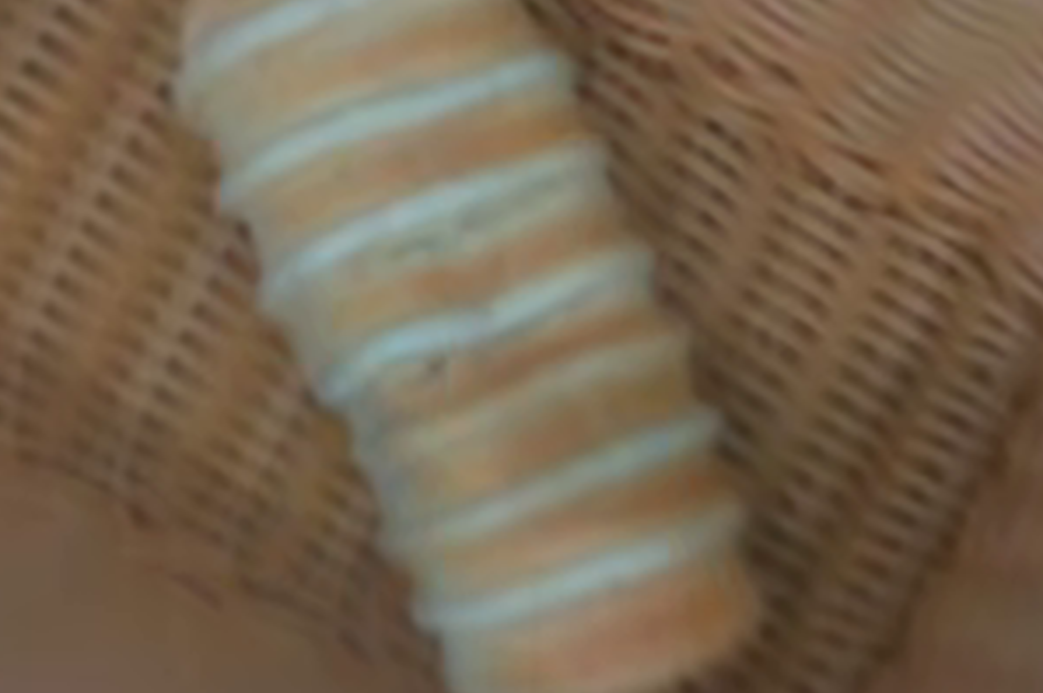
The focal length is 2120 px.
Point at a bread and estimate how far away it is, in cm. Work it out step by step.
Pixel: (470, 313)
Opposite edges: (308, 375), (630, 238)
Span in the image = √((630 - 308)² + (375 - 238)²) = 350 px
Real span ≈ 5.9 cm
Distance = focal length × real span / span in the image = 2120 × 5.9 / 350 = 35.7 cm
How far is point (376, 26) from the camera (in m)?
0.347
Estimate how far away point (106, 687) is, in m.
0.339
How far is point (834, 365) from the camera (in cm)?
39.7
